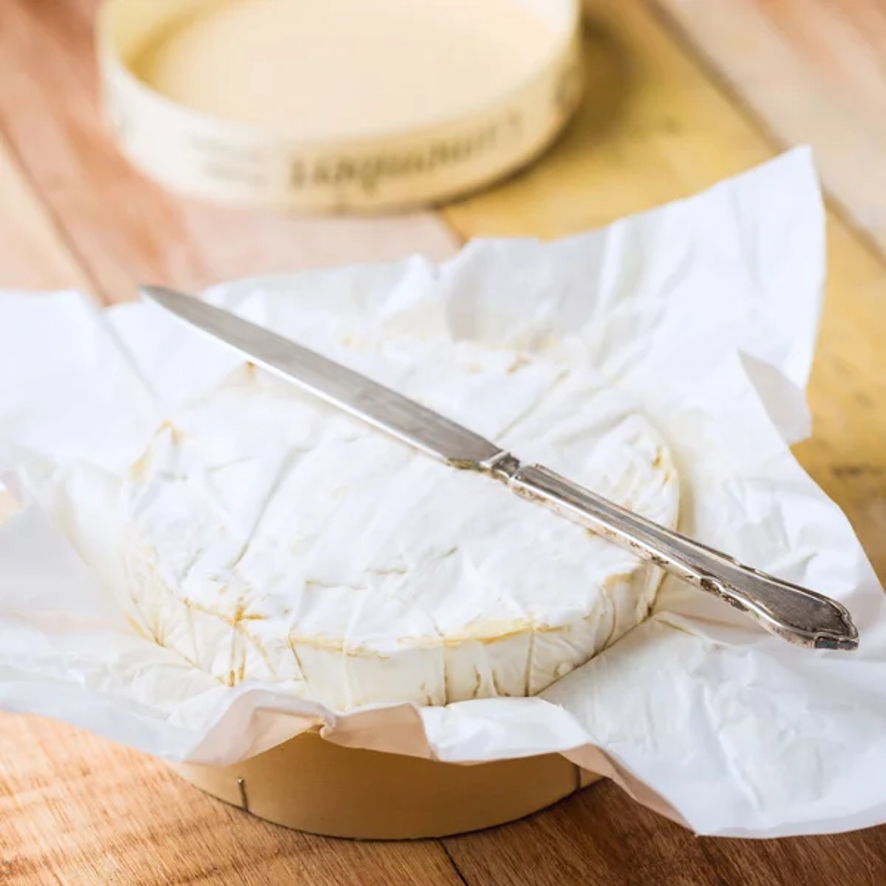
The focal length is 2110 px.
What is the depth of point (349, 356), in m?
0.480
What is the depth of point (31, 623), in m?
0.429
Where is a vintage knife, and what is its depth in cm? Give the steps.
Position in the image: (530, 482)
Opposite edges: (141, 287), (855, 647)
Size in pixels = sqrt((855 - 141)**2 + (647 - 287)**2) = 800 px
Physical size ~ 16.3 cm
Distance = focal length * physical size / size in pixels = 2110 * 16.3 / 800 = 43.0 cm
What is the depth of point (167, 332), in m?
0.514
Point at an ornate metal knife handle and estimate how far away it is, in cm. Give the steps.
Position in the image: (690, 558)
Opposite edges: (489, 461), (855, 644)
Size in pixels = sqrt((855 - 489)**2 + (644 - 461)**2) = 409 px
Physical size ~ 7.9 cm
Distance = focal length * physical size / size in pixels = 2110 * 7.9 / 409 = 40.8 cm
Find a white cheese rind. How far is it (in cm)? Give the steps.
Position in the image: (390, 535)
Opposite edges: (124, 548), (674, 517)
Size in pixels = sqrt((674 - 124)**2 + (548 - 517)**2) = 551 px
Physical size ~ 11.2 cm
Distance = focal length * physical size / size in pixels = 2110 * 11.2 / 551 = 42.9 cm
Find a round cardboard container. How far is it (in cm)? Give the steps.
Position in the image: (386, 789)
Opposite edges: (173, 768), (595, 780)
Size in pixels = sqrt((595 - 173)**2 + (780 - 768)**2) = 422 px
Physical size ~ 8.2 cm
Distance = focal length * physical size / size in pixels = 2110 * 8.2 / 422 = 41.0 cm
